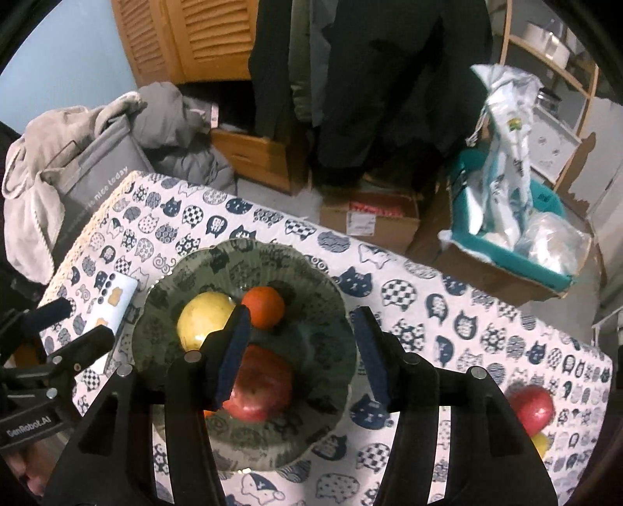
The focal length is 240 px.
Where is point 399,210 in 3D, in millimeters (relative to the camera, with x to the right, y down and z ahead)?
(278, -117, 633)

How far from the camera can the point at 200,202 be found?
1.136 ft

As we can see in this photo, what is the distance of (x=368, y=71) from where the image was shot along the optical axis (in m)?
0.285

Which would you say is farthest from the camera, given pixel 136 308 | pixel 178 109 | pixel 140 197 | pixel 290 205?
pixel 290 205

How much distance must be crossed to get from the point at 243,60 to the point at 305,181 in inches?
18.86

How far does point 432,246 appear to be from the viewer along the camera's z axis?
45.9 centimetres

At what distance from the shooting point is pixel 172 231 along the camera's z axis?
337mm

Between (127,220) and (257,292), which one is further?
(127,220)

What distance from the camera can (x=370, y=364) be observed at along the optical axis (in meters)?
0.083

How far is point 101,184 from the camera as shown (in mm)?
364

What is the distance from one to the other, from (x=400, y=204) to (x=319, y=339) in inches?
20.67

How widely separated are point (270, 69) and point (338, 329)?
0.491 metres

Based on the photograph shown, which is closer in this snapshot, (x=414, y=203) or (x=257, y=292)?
(x=257, y=292)

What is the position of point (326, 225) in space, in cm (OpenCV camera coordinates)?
(6.8, -7.1, 63.3)

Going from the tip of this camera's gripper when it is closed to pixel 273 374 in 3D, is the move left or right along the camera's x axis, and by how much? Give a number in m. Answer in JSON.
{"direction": "left", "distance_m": 0.025}

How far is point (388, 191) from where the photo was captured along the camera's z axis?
0.674 m

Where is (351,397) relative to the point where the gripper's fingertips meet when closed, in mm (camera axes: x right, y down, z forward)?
(48, 106, 72)

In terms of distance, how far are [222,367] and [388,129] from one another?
0.528 metres

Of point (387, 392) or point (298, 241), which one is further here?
point (298, 241)

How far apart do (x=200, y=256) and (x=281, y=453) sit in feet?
0.832

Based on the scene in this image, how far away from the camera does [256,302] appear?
0.237m

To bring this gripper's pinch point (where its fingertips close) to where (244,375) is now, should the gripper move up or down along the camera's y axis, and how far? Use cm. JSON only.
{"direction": "down", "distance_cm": 6.7}

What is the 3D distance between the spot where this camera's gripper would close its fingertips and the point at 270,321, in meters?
0.120

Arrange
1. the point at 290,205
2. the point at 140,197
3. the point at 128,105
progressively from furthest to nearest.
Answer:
the point at 290,205 > the point at 128,105 > the point at 140,197

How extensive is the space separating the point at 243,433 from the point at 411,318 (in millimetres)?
222

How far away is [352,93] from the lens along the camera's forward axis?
1.076 ft

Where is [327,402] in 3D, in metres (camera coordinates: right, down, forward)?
(0.026, 0.150, 0.205)
